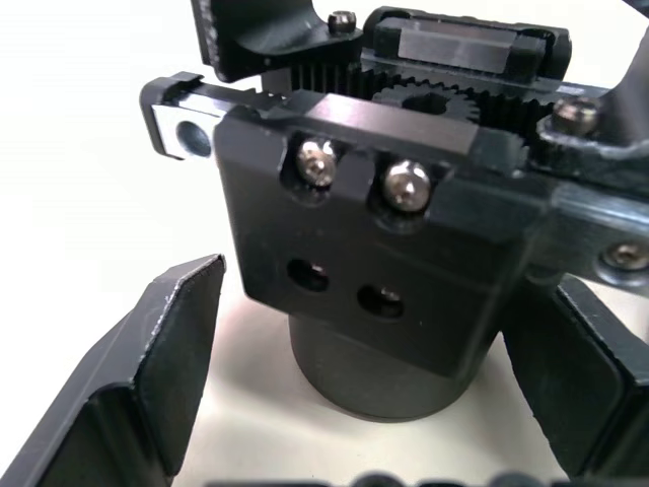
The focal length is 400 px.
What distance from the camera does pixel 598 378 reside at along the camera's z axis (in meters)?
0.062

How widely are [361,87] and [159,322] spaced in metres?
0.053

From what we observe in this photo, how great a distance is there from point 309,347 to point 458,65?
6.2cm

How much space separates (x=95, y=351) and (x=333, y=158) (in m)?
0.048

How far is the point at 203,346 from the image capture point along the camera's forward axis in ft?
0.266

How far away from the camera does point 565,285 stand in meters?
0.072

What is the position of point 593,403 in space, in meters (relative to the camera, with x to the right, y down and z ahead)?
(0.043, 0.026, 0.063)

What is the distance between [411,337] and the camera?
0.061 m

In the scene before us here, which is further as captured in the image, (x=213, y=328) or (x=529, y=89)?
(x=213, y=328)

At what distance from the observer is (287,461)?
0.275 ft

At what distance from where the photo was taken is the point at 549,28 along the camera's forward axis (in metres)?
0.069

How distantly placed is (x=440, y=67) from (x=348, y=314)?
0.045 m

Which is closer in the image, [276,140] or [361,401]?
[276,140]

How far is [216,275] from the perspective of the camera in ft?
0.292

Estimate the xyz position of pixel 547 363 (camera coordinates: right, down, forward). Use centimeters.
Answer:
(4.1, 2.3, 7.3)

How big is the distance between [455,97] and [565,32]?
0.092 feet

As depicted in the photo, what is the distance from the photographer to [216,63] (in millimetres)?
69

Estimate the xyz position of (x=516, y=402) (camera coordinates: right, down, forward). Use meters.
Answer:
(0.044, 0.036, 0.090)

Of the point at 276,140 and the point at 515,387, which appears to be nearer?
the point at 276,140

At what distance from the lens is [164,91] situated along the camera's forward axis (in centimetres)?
6.5
